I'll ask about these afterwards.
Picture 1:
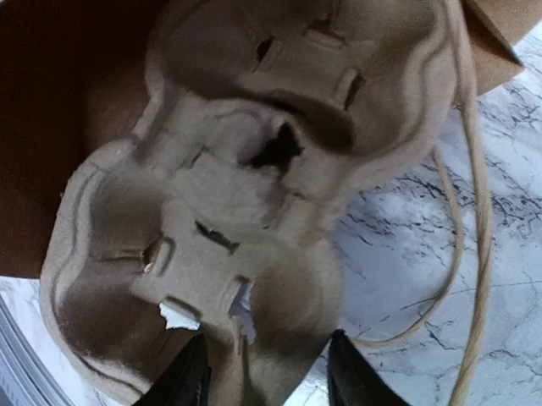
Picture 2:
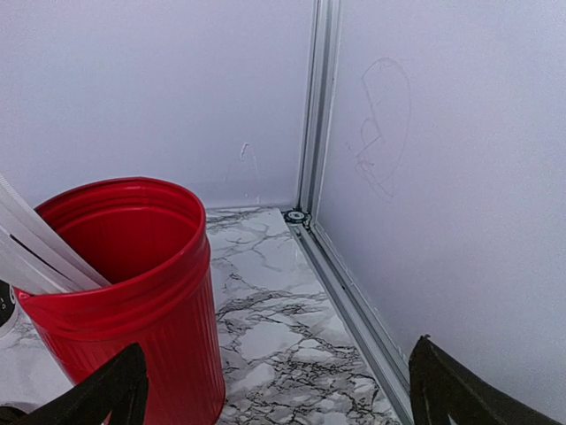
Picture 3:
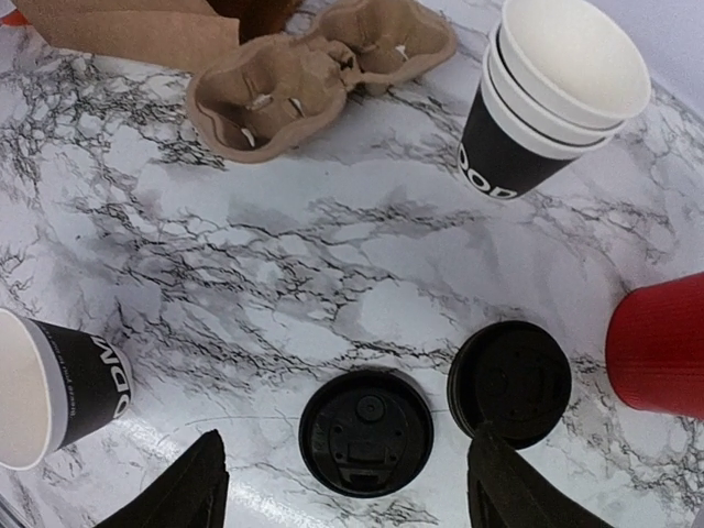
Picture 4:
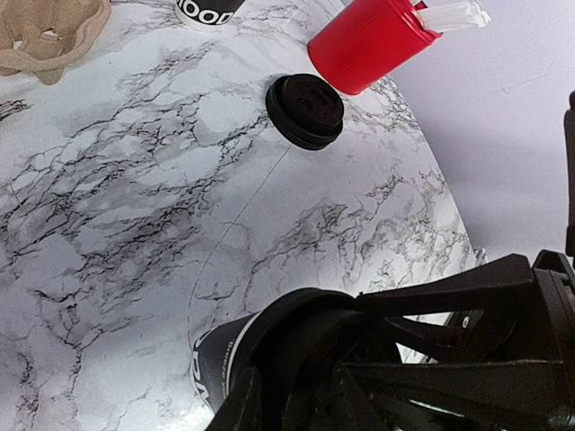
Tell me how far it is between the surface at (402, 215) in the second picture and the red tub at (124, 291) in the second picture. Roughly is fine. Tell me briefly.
I'd say 28 cm.
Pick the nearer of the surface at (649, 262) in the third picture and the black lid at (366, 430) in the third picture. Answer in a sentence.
The closer one is the black lid at (366, 430) in the third picture.
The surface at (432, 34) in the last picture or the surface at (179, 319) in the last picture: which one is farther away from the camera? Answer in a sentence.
My answer is the surface at (432, 34) in the last picture.
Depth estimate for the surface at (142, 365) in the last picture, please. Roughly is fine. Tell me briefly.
Roughly 16 cm from the viewpoint.
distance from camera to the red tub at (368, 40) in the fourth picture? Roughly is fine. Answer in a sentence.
The red tub at (368, 40) in the fourth picture sits about 31 cm away.
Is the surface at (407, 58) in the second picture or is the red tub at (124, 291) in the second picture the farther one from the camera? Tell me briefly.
the surface at (407, 58) in the second picture
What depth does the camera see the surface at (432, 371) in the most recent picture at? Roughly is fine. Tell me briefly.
Around 8 cm.
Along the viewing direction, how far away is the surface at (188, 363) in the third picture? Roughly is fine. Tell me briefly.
It's 25 cm away.
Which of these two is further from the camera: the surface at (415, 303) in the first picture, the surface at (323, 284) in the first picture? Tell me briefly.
That's the surface at (415, 303) in the first picture.
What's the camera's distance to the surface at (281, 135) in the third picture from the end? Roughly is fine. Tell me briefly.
Estimated at 48 cm.
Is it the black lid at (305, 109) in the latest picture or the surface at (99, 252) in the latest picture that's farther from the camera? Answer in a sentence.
It would be the black lid at (305, 109) in the latest picture.
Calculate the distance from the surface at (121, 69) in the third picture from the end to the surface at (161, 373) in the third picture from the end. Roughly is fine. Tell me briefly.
Approximately 41 cm.
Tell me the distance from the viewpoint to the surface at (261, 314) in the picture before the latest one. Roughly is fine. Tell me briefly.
It's roughly 25 cm from the lens.
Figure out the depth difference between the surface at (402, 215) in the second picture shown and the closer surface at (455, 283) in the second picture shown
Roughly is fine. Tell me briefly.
Something like 8 cm.
